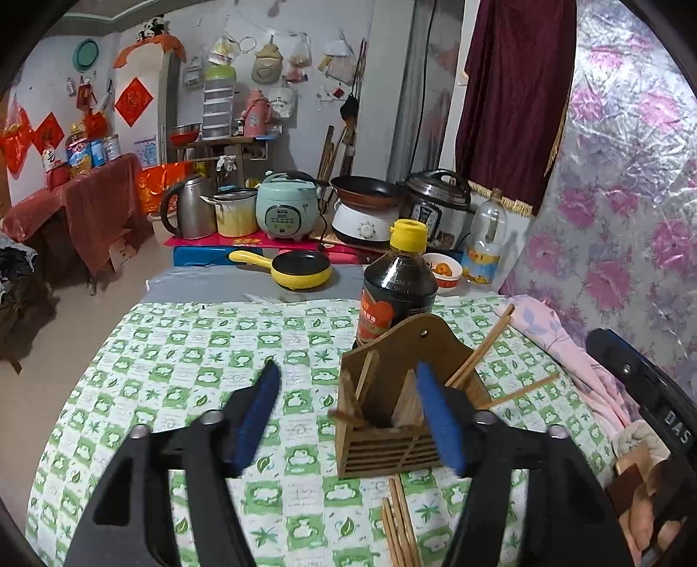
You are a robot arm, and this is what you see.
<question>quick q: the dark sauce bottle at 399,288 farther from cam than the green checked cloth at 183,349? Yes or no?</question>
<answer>no</answer>
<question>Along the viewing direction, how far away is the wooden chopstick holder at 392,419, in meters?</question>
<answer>around 0.288 meters</answer>
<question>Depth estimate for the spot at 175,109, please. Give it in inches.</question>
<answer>around 59.2 inches</answer>
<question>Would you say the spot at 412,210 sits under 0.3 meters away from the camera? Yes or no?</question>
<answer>no</answer>
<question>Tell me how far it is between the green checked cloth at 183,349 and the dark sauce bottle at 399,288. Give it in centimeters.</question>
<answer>around 39.4 centimeters</answer>
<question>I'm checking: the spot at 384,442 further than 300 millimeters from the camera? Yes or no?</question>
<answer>no</answer>
